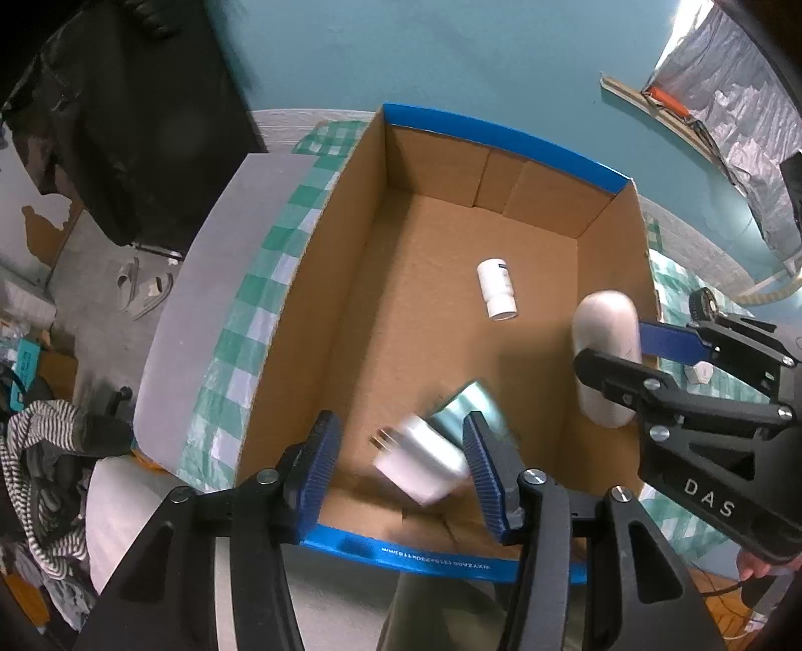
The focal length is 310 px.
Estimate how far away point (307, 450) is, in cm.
8.6
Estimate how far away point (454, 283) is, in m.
0.27
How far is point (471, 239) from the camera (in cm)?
28.4
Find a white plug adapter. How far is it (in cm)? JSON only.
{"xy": [421, 466], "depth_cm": 20.5}
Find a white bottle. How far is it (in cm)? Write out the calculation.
Position in the image: (496, 296)
Edges: (481, 293), (513, 285)
Size in pixels = sqrt((513 - 481)^2 + (293 - 285)^2) = 33 px
True size ≈ 2.8 cm
Distance = focal length * true size / size in pixels = 310 * 2.8 / 33 = 26.3 cm
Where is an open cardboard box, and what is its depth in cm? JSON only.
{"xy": [502, 130], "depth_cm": 19.1}
